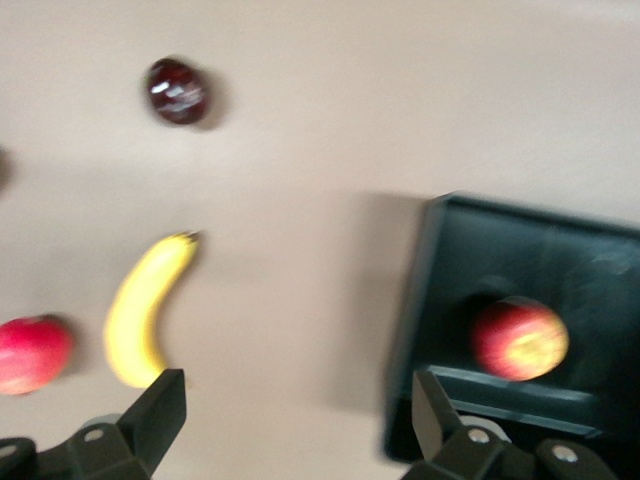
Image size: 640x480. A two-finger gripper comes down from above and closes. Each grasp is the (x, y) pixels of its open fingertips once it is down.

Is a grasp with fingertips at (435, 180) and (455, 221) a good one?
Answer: Yes

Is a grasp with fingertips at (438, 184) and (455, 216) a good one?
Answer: Yes

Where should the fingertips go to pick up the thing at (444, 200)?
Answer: [[438, 187], [454, 214]]

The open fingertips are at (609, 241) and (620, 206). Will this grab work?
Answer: No

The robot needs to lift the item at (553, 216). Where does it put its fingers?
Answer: [[548, 240], [558, 191]]

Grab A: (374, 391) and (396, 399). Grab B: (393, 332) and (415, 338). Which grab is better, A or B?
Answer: B

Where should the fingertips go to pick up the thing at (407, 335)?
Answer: [[385, 354], [412, 366]]

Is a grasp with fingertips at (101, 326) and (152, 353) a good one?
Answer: No

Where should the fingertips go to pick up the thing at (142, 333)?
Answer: [[113, 291], [181, 306]]

